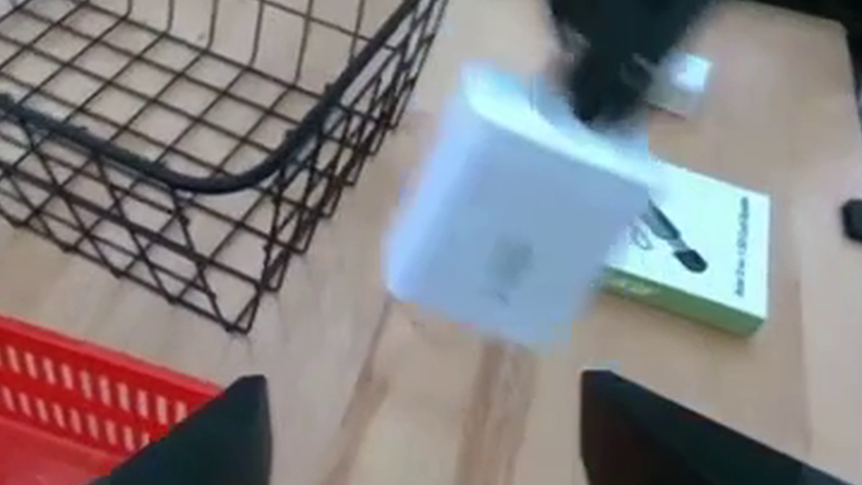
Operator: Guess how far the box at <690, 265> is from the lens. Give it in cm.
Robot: about 35.9 centimeters
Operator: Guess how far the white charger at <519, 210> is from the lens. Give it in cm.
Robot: about 14.7 centimeters
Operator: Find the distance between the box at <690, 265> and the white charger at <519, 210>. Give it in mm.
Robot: about 247 millimeters
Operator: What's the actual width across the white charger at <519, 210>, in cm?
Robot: about 4.0 centimeters
